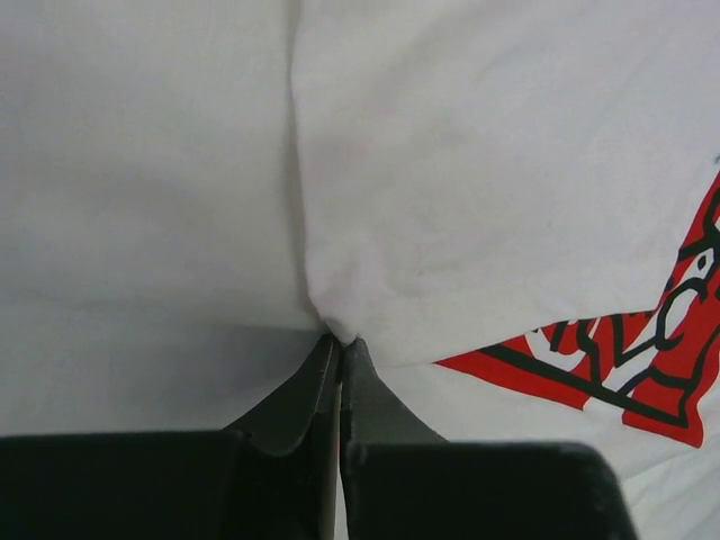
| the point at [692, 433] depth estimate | 10.9 inches |
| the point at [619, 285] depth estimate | 8.0 inches |
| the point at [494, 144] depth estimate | 6.1 inches |
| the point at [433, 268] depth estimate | 6.3 inches |
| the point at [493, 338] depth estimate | 7.2 inches |
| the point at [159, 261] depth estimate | 4.8 inches |
